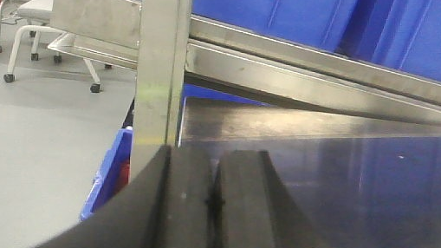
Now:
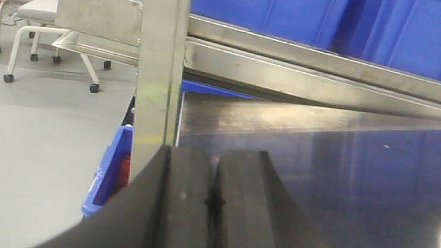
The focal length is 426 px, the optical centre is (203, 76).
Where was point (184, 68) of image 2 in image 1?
[186, 72]
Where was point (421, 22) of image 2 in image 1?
[434, 23]
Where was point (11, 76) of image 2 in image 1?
[11, 76]
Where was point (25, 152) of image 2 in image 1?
[25, 153]
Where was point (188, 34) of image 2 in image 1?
[189, 36]
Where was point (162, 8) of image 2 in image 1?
[162, 9]
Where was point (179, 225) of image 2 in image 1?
on the gripper
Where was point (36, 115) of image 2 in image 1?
[37, 115]
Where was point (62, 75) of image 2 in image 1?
[63, 75]
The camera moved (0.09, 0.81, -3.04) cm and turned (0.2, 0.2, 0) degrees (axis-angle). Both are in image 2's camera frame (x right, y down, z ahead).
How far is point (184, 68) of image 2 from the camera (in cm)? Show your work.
Match in image 1: (186, 72)
Lens distortion: small
Without the rotation = (186, 72) rotated by (-0.2, -0.2, 0) degrees = (185, 73)
Shift in y = 73 - 68 = 5 px, too small to triangulate
Depth by eye ≈ 61.9 cm
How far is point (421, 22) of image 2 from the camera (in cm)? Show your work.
Match in image 1: (434, 23)
Lens distortion: small
Without the rotation = (434, 23) rotated by (-0.2, -0.2, 0) degrees = (432, 25)
Shift in x = 432 - 421 = 11 px
Pixels from centre = 432 - 203 = 229 px
Depth = (focal length · move right - pixels from centre · move ahead) / shift = (426 · 0.09 - 229 · (-3.04)) / 11 = (38.34 - (-696.16)) / 11 = 734.5 / 11 = 66.8 cm
